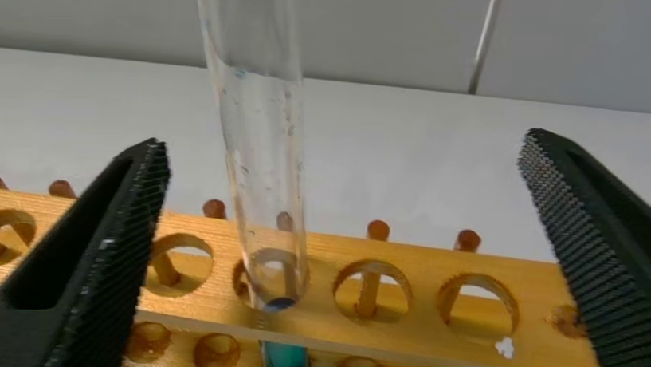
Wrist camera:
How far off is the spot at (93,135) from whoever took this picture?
31.3 cm
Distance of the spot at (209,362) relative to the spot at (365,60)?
20.9 cm
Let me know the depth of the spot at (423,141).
31.1 cm
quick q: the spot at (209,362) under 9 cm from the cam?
No
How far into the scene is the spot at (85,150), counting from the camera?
30.5 cm
